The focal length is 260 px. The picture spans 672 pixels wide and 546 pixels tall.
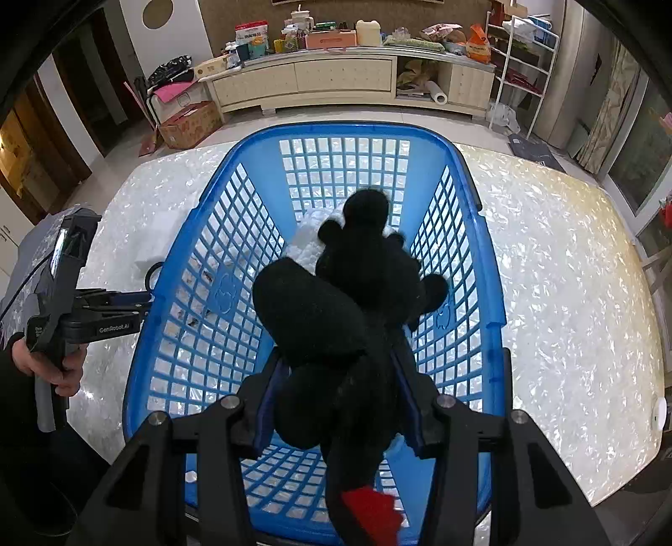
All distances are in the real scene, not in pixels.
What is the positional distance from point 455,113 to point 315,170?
1.637 meters

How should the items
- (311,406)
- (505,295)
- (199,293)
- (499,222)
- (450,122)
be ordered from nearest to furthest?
(311,406)
(199,293)
(505,295)
(499,222)
(450,122)

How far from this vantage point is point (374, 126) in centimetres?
18.0

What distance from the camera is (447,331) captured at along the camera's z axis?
0.161m

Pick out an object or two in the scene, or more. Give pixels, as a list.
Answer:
- red tag (370, 513)
- black plush toy (349, 303)

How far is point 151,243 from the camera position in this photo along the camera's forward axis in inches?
11.94

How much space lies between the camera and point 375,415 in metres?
0.082

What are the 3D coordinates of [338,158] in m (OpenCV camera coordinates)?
(0.001, -0.114, 0.210)

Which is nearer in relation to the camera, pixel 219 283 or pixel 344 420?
pixel 344 420

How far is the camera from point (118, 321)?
0.159 metres

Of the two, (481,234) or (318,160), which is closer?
(481,234)

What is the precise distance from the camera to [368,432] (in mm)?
80

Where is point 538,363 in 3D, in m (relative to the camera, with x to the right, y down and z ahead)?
(0.221, 0.085, 0.210)

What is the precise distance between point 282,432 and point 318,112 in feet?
5.339

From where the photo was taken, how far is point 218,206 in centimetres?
17.8

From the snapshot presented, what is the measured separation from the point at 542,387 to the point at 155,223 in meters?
0.595

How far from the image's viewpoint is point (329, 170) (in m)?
0.215

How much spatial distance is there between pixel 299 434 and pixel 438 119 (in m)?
1.656
